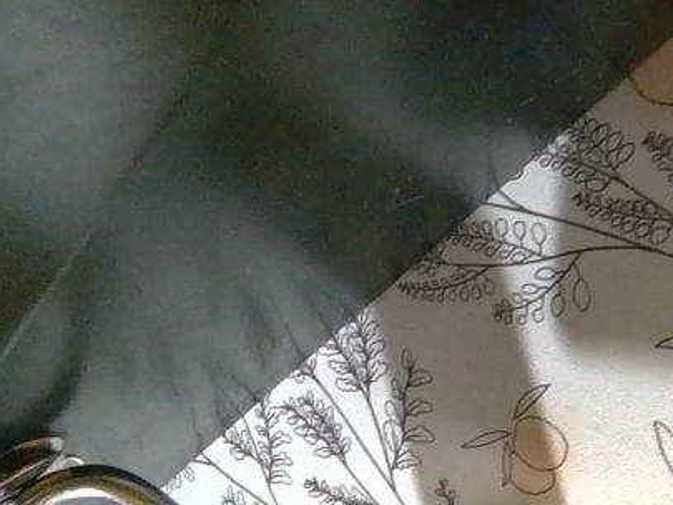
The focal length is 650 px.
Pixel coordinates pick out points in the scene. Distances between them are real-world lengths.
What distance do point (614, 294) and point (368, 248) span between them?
0.04m

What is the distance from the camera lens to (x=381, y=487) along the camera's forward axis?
0.393 feet

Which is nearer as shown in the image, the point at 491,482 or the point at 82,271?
the point at 82,271

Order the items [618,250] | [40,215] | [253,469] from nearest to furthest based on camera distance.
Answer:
[40,215], [618,250], [253,469]

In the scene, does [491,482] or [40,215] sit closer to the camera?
[40,215]

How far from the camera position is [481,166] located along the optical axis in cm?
9.1

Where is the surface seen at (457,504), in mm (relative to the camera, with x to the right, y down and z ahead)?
(21, 45, 110)

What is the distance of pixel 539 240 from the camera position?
0.10 meters

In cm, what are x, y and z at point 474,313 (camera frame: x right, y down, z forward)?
(2.3, 1.0, 10.7)

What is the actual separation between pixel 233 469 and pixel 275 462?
0.01m

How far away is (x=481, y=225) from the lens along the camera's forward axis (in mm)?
106

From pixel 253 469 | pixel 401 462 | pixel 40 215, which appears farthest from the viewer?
pixel 253 469

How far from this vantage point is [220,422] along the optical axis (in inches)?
5.26

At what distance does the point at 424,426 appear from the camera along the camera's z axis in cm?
11.4

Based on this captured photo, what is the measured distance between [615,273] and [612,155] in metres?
0.02

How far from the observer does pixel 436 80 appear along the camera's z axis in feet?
0.22

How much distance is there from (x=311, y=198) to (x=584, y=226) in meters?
0.05

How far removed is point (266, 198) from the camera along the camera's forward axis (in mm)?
68

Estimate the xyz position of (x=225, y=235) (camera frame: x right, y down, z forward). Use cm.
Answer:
(-1.1, -0.2, 6.9)

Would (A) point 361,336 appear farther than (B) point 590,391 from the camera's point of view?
Yes

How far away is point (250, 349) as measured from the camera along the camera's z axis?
104 mm

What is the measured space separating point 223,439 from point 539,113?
98 mm

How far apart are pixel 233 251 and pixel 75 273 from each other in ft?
0.06
